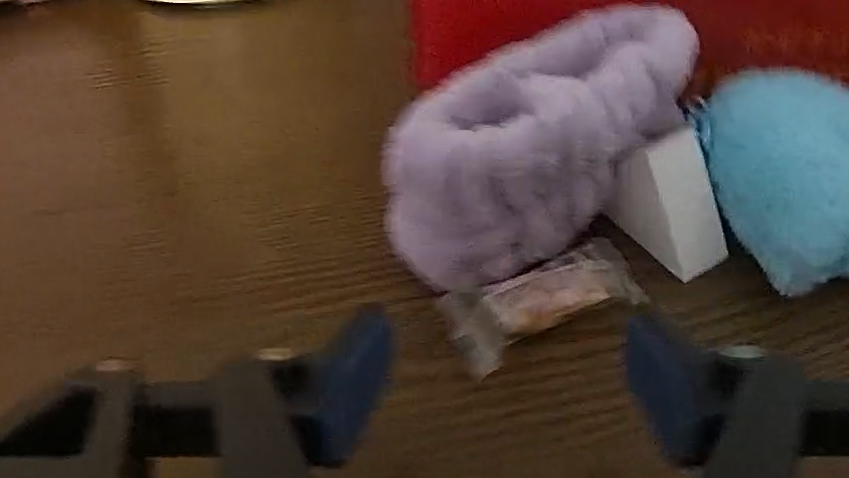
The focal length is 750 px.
Vertical direction in the photo, the wrapped snack to the white foam block at (670,201): up.
To place the white foam block at (670,201) at the wrapped snack, the robot would have to move it horizontally to the left in the image.
The horizontal direction the red cardboard box at (746,21) must move in the image to reach the wrapped snack is left.
Vertical direction in the photo, the red cardboard box at (746,21) to the wrapped snack: down.
